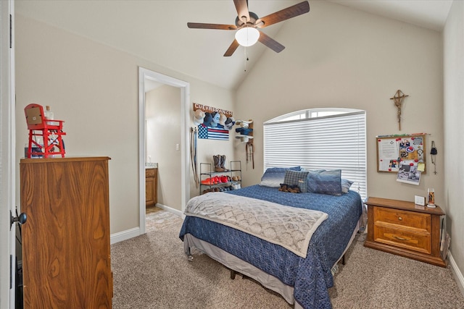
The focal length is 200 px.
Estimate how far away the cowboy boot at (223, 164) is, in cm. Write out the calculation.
Edges: (221, 154), (223, 171)
Actual size ≈ 34.8 cm
Apparent size = √((223 − 221)² + (171 − 154)²) = 17 px
Depth = focal length × actual size / apparent size = 200 × 34.8 / 17 = 409.4 cm
